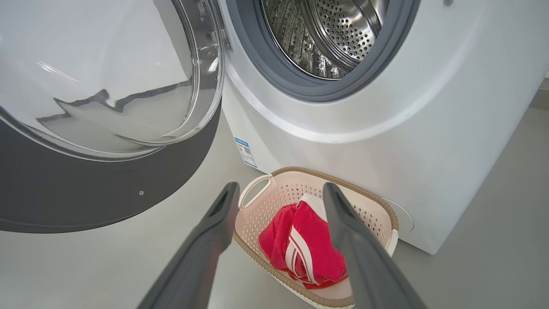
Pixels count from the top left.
Of the two, the spot at (215,40) and the spot at (67,276), the farther is the spot at (67,276).
Between the spot at (378,71) and the spot at (310,183), the one more in the foreground is the spot at (378,71).
Looking through the camera, the spot at (194,219) is about 64.0 cm away.
Along the camera's viewing axis, the spot at (414,22) is 24.0 cm out.
By my estimate, the spot at (420,66) is 26.0 cm from the camera.
